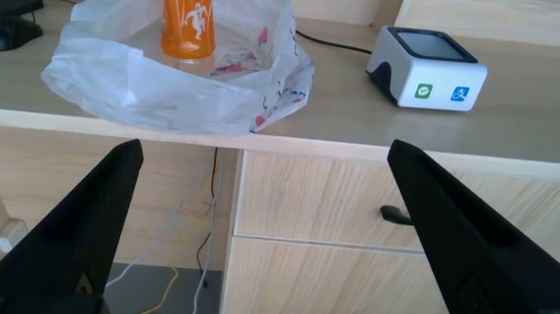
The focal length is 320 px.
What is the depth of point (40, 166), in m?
0.92
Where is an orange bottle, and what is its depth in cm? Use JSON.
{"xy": [188, 19], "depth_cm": 36.7}
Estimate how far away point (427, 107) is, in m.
0.38
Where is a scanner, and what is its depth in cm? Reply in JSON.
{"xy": [428, 67], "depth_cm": 35.2}
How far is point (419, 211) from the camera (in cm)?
10.7
